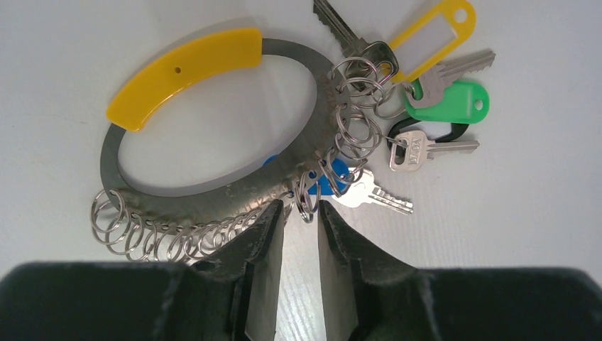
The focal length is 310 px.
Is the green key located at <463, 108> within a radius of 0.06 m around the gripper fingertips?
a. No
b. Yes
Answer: a
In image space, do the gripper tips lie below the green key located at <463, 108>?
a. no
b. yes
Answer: b
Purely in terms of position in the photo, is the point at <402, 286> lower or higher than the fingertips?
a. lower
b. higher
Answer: a
